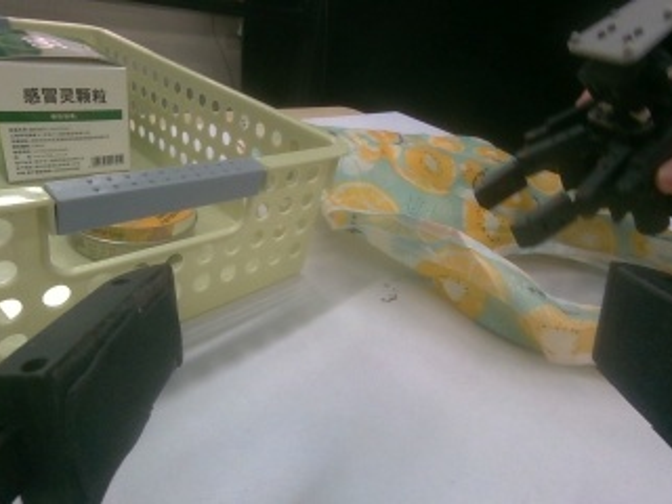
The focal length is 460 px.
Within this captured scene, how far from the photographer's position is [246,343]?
0.218 meters

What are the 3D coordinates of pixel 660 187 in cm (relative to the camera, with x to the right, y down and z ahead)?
(19.6, -3.9, 27.0)

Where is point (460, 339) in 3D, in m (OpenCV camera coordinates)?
(0.069, 0.048, 0.252)

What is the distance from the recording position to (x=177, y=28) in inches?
53.56

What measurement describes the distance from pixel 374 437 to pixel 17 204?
0.489ft

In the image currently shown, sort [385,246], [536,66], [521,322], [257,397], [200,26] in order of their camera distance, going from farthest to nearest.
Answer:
[200,26]
[536,66]
[385,246]
[521,322]
[257,397]

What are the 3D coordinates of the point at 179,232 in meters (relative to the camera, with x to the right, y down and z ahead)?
(-0.088, -0.011, 0.258)

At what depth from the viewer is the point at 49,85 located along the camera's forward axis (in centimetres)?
28.0

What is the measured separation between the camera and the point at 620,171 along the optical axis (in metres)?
0.269

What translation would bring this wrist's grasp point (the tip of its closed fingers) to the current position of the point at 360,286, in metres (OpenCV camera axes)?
(0.003, 0.013, 0.163)

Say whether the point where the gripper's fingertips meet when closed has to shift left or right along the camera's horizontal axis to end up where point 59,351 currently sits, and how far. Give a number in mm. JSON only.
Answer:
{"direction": "left", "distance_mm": 47}

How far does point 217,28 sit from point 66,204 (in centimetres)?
150.4

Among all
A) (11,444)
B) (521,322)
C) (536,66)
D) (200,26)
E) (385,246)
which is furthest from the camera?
(200,26)

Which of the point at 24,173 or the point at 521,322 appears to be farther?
the point at 24,173

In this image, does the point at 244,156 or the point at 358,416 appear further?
the point at 244,156

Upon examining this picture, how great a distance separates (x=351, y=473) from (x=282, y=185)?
0.126 meters

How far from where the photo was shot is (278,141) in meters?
0.268

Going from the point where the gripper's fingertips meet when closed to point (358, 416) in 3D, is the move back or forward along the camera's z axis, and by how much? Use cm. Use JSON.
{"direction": "forward", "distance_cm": 7.9}

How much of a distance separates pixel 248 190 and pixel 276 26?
140.6 cm

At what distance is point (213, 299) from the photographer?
226mm

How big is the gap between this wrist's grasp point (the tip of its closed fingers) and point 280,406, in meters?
0.101

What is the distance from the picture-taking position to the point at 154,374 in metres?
0.082

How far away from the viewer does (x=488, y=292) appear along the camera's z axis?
254 mm

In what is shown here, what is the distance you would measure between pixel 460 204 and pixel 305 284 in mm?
174

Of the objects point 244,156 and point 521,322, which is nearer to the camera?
point 521,322

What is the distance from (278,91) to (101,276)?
57.03 inches

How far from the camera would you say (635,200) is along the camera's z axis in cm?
27.5
